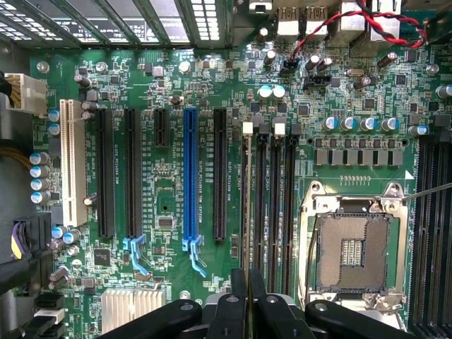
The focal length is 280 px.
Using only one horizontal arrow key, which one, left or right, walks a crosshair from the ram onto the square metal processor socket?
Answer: right
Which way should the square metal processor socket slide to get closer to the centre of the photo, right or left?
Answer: left
